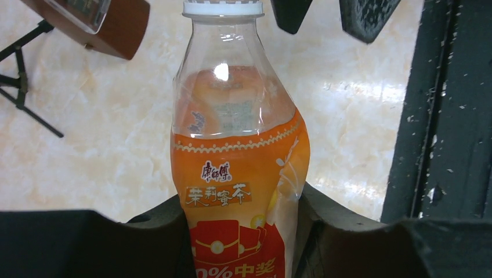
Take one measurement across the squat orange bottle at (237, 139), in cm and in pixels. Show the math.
Real span ≈ 5.3 cm
Opposite edges: (170, 139), (308, 139)
Span in the image = 308 - 170 = 138 px
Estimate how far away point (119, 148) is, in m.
0.368
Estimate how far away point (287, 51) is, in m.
0.339
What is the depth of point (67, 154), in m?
0.381
